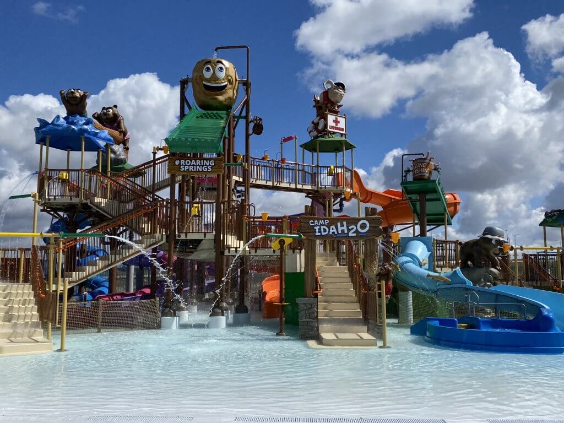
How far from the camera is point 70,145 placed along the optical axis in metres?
21.0

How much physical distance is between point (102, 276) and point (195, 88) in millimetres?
12007

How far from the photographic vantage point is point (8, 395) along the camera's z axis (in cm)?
721

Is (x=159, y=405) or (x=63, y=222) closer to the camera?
(x=159, y=405)

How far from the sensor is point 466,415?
6188mm

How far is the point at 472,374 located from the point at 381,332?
426 centimetres

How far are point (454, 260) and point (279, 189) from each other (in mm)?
10002

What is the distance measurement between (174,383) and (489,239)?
14465mm

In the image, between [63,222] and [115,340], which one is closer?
[115,340]

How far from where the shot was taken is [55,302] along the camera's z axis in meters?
12.3

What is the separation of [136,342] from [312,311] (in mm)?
4629

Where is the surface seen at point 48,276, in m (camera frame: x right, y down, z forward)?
(-6.00, 1.66, 13.21)

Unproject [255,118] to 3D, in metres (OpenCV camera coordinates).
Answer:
(-1.30, -4.60, 25.48)

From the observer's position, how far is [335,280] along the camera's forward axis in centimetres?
1535

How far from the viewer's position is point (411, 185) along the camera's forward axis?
72.9 ft

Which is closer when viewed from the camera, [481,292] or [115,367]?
[115,367]

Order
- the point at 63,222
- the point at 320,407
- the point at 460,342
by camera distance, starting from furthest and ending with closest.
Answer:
the point at 63,222 → the point at 460,342 → the point at 320,407

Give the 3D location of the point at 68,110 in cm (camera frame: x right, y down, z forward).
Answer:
(-900, -426, 2167)

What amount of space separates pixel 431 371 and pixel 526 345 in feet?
12.6

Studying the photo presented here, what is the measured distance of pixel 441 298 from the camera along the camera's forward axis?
16.1 meters

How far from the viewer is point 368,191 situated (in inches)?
1203

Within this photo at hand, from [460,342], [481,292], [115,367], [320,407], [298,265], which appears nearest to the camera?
[320,407]

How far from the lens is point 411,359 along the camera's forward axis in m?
10.5
